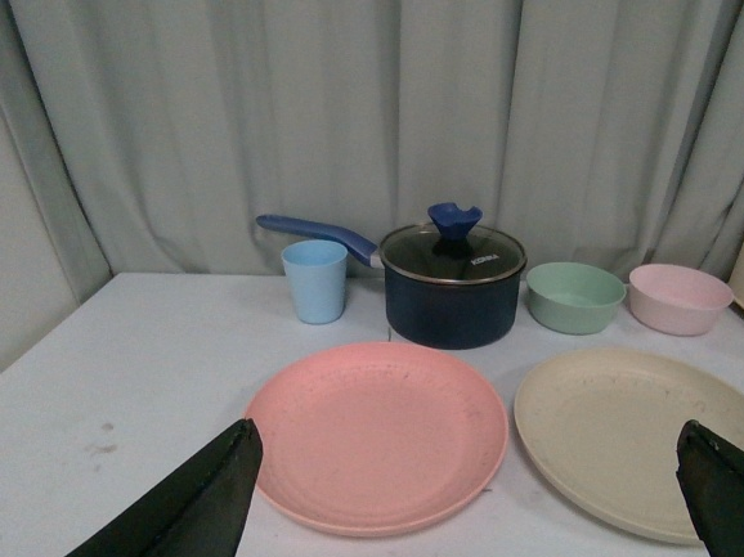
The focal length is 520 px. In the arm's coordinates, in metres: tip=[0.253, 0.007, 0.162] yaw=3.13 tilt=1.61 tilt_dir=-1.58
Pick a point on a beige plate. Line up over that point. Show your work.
Beige plate: pixel (650, 439)
Spot straight below the gripper: below the image
Offset right in the image ≈ 0.212 m
Offset up in the image ≈ 0.272 m
Image right, in the arm's axes = (cos(yaw), sin(yaw)) = (cos(3.13), sin(3.13)) = (-1.000, 0.012)
Image up, in the arm's axes = (-sin(yaw), cos(yaw)) = (-0.012, -1.000)
Move = offset right · image right + offset up · image up = 0.212 · (-1.000, 0.012) + 0.272 · (-0.012, -1.000) = (-0.215, -0.269) m
Target = tip + move = (0.253, 0.007) + (-0.215, -0.269) = (0.038, -0.262) m
Distance to move = √((-0.215)² + (-0.269)²) = 0.344 m
Lined up already (within 0.02 m)? 0.344 ≥ 0.02, so no
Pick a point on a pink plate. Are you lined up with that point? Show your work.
Pink plate: pixel (376, 436)
Spot straight below the gripper: below the image
Offset right in the image ≈ -0.032 m
Offset up in the image ≈ 0.275 m
Image right, in the arm's axes = (cos(yaw), sin(yaw)) = (cos(3.13), sin(3.13)) = (-1.000, 0.012)
Image up, in the arm's axes = (-sin(yaw), cos(yaw)) = (-0.012, -1.000)
Move = offset right · image right + offset up · image up = -0.032 · (-1.000, 0.012) + 0.275 · (-0.012, -1.000) = (0.029, -0.275) m
Target = tip + move = (0.253, 0.007) + (0.029, -0.275) = (0.282, -0.268) m
Distance to move = √(0.029² + (-0.275)²) = 0.277 m
Lined up (within 0.02 m)? 0.277 ≥ 0.02, so no
